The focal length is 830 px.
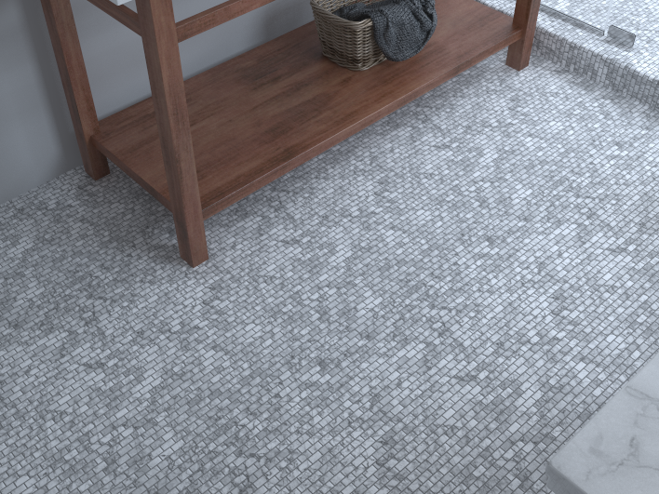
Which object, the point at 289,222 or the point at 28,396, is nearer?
the point at 28,396

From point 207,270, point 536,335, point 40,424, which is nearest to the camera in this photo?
point 40,424

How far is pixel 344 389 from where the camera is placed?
1950 millimetres

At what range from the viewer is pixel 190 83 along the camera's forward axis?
258 cm

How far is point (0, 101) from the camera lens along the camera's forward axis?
2238 mm

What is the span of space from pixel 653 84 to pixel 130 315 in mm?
1816

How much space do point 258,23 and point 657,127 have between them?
4.43 ft

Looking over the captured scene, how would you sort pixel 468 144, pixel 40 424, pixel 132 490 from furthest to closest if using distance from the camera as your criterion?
pixel 468 144
pixel 40 424
pixel 132 490

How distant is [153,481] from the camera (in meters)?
1.78

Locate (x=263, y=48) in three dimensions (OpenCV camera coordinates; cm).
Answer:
(-22, -66, 273)

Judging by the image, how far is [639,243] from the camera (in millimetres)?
2301

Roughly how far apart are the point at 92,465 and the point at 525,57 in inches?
78.2

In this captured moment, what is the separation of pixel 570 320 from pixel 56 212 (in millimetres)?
1462

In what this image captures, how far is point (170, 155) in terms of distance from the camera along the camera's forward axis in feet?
6.48

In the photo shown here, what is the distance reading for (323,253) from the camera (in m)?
2.27

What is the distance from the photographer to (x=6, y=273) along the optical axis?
222 cm

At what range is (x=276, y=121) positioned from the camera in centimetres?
244

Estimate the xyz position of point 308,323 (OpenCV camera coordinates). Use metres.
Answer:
(-0.05, 0.19, 2.09)

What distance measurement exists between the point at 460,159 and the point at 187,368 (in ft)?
3.61

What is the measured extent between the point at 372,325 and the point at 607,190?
88 cm

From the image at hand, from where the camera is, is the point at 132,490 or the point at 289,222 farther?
the point at 289,222

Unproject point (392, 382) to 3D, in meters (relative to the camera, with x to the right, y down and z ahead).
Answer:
(0.15, 0.32, 1.96)

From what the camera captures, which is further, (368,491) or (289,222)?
(289,222)
